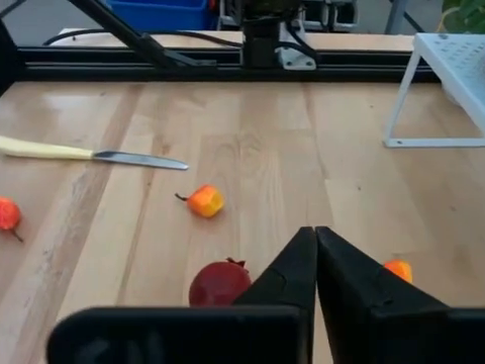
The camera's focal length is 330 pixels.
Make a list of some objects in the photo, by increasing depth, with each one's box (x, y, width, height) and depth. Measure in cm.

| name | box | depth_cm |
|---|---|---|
| red pomegranate | [189, 258, 63, 48] | 23.5 |
| orange pepper | [175, 185, 49, 32] | 31.1 |

